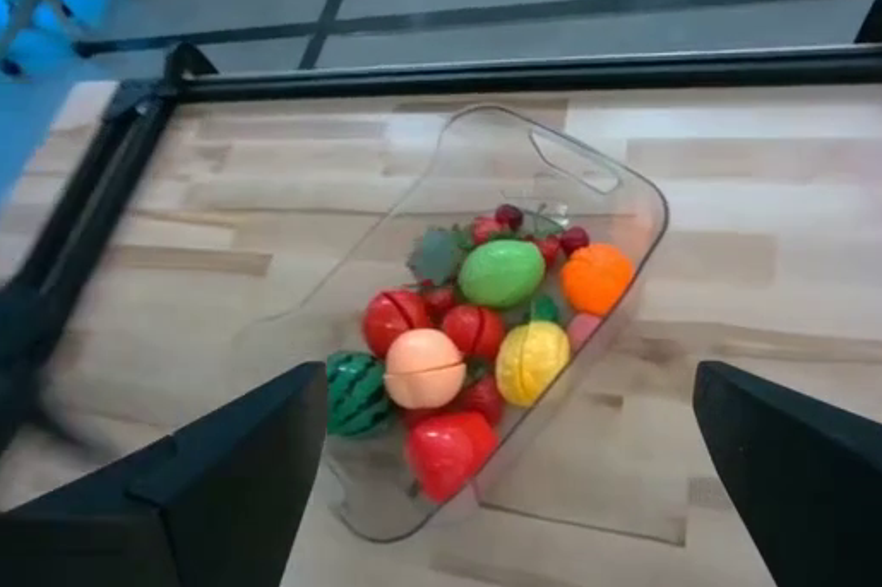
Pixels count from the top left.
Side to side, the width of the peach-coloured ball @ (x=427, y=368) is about 50 mm.
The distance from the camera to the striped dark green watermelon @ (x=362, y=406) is 371 mm.
